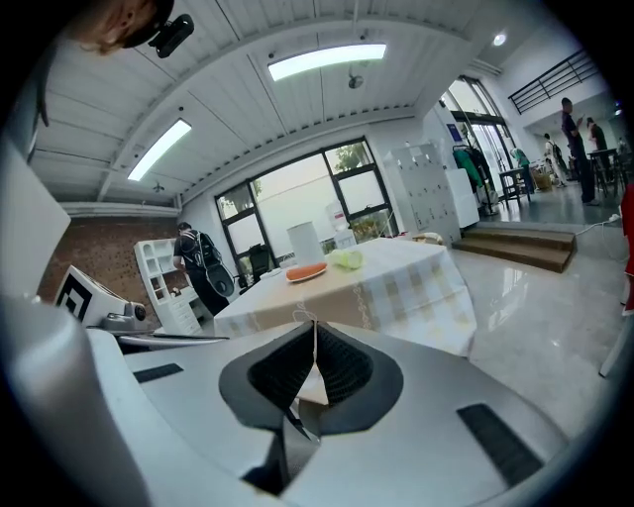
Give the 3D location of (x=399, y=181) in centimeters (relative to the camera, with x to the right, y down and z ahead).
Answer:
(129.9, -107.0, 202.8)

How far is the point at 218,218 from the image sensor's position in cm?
295.5

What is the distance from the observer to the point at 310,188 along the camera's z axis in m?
2.837

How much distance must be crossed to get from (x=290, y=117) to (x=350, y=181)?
5.228 feet

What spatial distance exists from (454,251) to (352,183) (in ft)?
7.220

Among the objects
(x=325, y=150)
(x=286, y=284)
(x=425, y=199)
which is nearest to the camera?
(x=286, y=284)

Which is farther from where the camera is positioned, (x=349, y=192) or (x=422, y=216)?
(x=349, y=192)

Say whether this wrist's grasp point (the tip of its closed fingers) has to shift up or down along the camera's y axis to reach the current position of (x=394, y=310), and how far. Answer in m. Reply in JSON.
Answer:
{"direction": "down", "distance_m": 0.104}

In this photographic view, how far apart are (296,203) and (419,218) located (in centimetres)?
221.4

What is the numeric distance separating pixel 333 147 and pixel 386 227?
6.460ft

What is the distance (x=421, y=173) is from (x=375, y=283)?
8.137 feet

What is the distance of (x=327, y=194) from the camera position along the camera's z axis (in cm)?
282.4

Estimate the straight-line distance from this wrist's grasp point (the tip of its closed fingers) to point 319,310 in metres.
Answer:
0.298

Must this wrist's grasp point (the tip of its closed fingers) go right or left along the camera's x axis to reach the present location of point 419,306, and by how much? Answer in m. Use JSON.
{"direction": "right", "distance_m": 0.273}

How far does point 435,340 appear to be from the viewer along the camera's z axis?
268 millimetres

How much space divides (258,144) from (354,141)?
190.8cm

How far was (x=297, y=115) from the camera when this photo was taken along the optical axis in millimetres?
1909

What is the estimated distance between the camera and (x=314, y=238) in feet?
2.324

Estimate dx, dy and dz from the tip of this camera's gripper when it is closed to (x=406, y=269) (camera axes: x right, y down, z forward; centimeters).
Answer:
(24.8, 0.0, 25.4)

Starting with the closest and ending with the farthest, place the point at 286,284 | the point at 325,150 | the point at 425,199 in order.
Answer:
the point at 286,284
the point at 425,199
the point at 325,150

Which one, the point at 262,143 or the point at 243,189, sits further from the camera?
the point at 243,189

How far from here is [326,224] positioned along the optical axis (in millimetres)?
2896

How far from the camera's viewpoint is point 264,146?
241.5 centimetres

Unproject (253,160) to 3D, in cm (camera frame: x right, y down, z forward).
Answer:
(-122.5, -172.7, 249.9)

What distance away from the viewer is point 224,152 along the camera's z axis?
211.3 cm

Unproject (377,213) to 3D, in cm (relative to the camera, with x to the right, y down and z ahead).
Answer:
(123.8, -74.1, 282.7)
